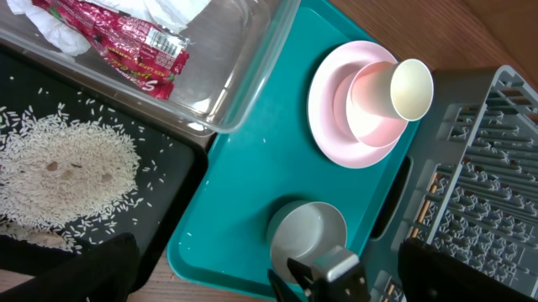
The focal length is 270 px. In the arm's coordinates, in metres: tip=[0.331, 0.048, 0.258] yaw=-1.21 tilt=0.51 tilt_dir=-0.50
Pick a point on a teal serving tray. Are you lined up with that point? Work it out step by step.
Teal serving tray: pixel (271, 170)
Going straight down, the gripper lands at: (185, 152)
Gap right in the picture: about 0.117 m
Gap up in the picture: about -0.030 m
Picture right, in the arm's axes = (cos(yaw), sin(yaw)) = (cos(-1.21), sin(-1.21)) = (0.353, -0.936)
Picture up, in the arm's axes = (-sin(yaw), cos(yaw)) = (0.936, 0.353)
Move = gap right * picture right + gap up * picture up = 0.117 * (0.353, -0.936) + (-0.030) * (0.936, 0.353) = (0.013, -0.120) m
Goal = tip + move = (0.331, 0.048) + (0.013, -0.120) = (0.344, -0.072) m
Length of the move = sqrt(0.013^2 + (-0.120)^2) = 0.121 m
Lined up (within 0.02 m)? 0.121 >= 0.02, so no
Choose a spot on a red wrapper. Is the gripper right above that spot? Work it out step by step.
Red wrapper: pixel (140, 49)
Going straight down, the gripper lands at: (185, 152)
Gap right in the picture: about -0.043 m
Gap up in the picture: about 0.107 m
Picture right, in the arm's axes = (cos(yaw), sin(yaw)) = (cos(-1.21), sin(-1.21)) = (0.353, -0.936)
Picture up, in the arm's axes = (-sin(yaw), cos(yaw)) = (0.936, 0.353)
Move = gap right * picture right + gap up * picture up = -0.043 * (0.353, -0.936) + 0.107 * (0.936, 0.353) = (0.085, 0.078) m
Goal = tip + move = (0.331, 0.048) + (0.085, 0.078) = (0.416, 0.126) m
Length of the move = sqrt(0.085^2 + 0.078^2) = 0.115 m
Lined up (within 0.02 m)? 0.115 >= 0.02, so no
